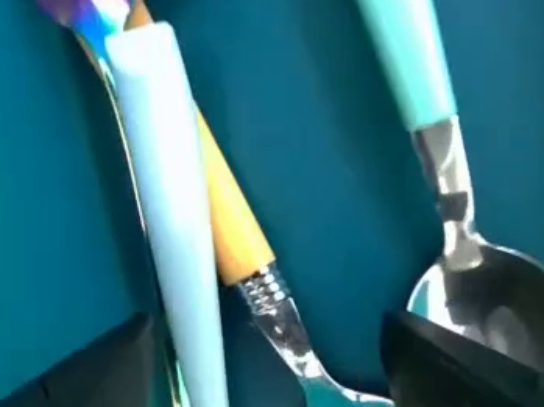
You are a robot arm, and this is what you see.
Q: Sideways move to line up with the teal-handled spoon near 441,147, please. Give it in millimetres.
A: Right: 33 millimeters
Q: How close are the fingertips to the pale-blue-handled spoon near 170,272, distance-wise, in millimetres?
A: 28 millimeters
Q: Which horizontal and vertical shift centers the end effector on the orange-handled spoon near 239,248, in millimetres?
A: Left: 9 millimeters, then up: 17 millimeters
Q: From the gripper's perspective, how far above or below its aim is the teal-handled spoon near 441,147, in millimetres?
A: Up: 39 millimeters
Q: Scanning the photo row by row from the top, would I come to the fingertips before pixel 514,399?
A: Yes
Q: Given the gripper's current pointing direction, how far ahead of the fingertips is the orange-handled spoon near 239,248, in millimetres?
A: 11 millimeters
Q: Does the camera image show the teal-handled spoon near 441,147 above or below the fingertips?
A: Above
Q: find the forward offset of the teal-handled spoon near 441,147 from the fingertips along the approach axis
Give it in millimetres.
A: 12 millimeters
